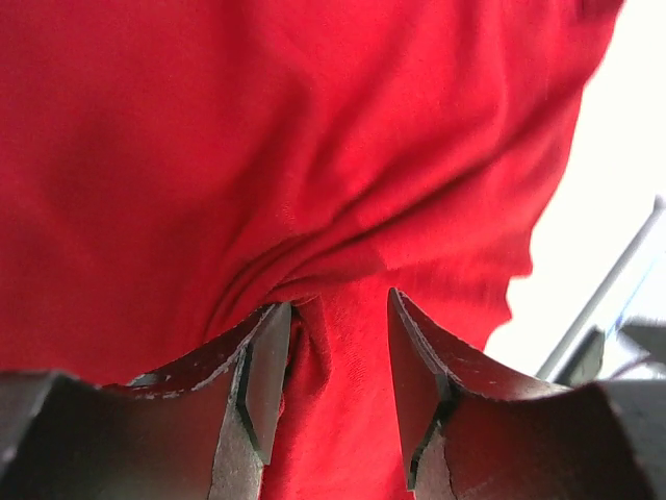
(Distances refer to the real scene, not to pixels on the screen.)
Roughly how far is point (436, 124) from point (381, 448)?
16.1 centimetres

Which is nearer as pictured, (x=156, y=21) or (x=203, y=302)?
(x=156, y=21)

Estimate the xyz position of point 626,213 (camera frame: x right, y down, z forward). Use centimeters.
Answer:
(28.1, -3.8, 39.3)

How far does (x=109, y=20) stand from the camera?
0.10m

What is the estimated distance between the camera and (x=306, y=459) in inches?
6.87

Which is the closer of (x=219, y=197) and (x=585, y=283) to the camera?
(x=219, y=197)

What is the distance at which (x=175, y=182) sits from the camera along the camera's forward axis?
119 mm

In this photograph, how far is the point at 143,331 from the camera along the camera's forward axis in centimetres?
12.6

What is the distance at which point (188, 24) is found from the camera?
11.0 cm

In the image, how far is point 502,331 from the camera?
0.928 ft

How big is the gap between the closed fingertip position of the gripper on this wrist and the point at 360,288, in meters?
0.03

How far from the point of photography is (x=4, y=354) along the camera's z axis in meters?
0.10

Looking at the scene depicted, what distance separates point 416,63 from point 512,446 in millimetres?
151

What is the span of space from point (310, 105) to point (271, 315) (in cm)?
7.1

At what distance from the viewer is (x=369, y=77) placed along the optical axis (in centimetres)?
15.1

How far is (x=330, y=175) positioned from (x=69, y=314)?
0.306 ft

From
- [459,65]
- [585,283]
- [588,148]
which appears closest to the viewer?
[459,65]

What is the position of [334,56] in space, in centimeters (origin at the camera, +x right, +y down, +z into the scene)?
(-0.2, -6.7, 14.0)

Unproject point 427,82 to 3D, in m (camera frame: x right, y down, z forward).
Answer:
(0.037, -0.070, 0.169)

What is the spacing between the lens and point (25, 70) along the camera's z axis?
93 mm

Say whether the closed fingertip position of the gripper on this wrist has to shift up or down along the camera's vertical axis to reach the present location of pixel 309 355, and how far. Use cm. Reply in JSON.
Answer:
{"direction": "down", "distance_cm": 2.3}

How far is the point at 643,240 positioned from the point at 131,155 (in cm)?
53.0

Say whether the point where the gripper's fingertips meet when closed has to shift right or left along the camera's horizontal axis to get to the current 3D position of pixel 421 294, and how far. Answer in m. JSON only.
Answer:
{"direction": "right", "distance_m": 0.043}

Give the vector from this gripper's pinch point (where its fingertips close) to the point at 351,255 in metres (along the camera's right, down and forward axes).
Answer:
(0.007, -0.017, 0.013)

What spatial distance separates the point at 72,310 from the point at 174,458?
0.255ft

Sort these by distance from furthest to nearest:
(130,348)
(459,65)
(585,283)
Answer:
(585,283) > (459,65) > (130,348)
